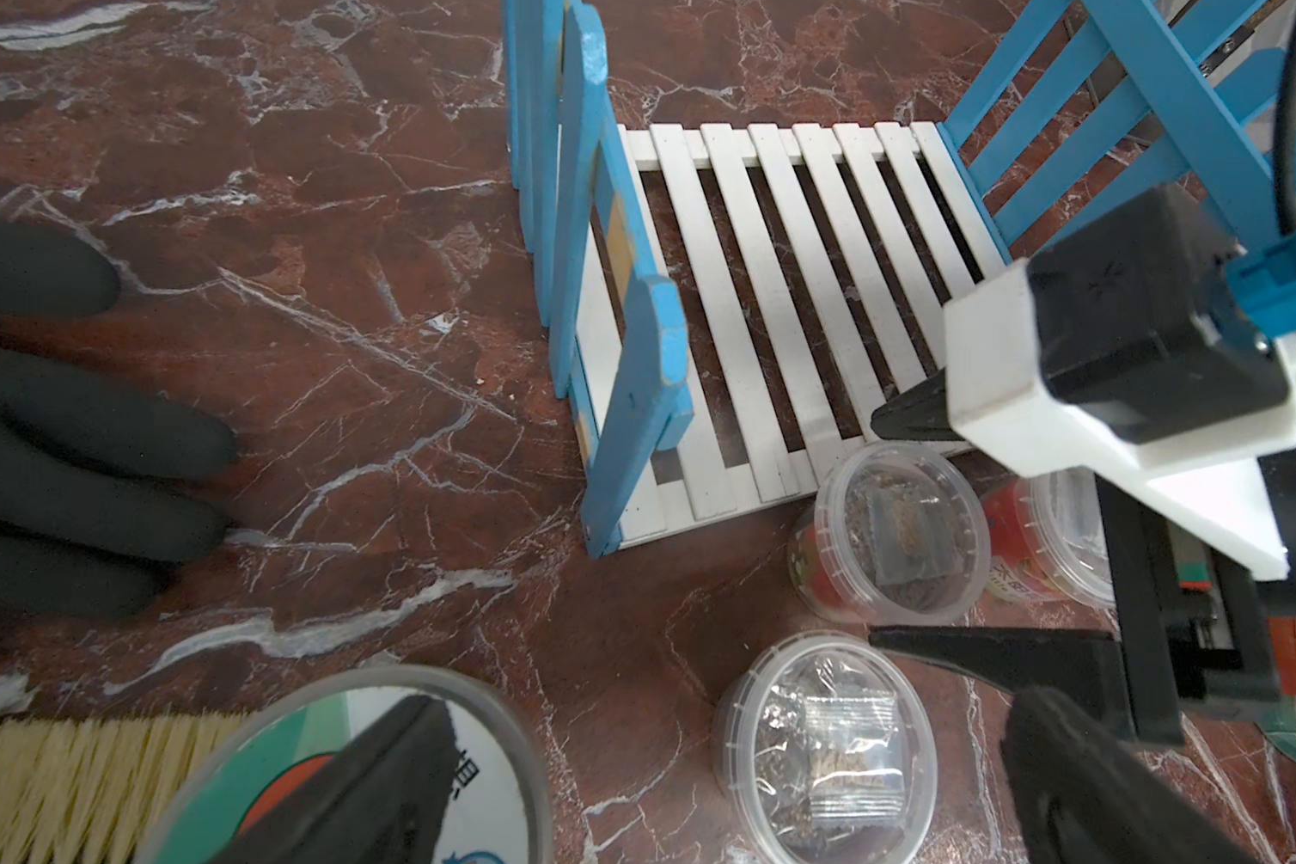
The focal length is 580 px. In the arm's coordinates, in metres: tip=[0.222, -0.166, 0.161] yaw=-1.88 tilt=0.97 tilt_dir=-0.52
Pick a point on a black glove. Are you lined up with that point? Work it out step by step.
Black glove: pixel (40, 529)
Where the gripper would land if lowered vertically: (616, 716)
Error right in the picture ≈ -0.190 m
Error up in the picture ≈ 0.052 m
Picture right, in the arm's axes = (cos(yaw), sin(yaw)) = (cos(-1.88), sin(-1.88)) = (-0.304, -0.953)
Picture up, in the arm's axes = (-sin(yaw), cos(yaw)) = (0.953, -0.304)
Move = error right * picture right + error up * picture up = -0.190 * (-0.304, -0.953) + 0.052 * (0.953, -0.304) = (0.107, 0.165) m
Target = tip + move = (0.222, -0.166) + (0.107, 0.165) = (0.329, -0.001) m
Length of the move = sqrt(0.107^2 + 0.165^2) = 0.197 m
Lined up (within 0.02 m)? 0.197 >= 0.02, so no
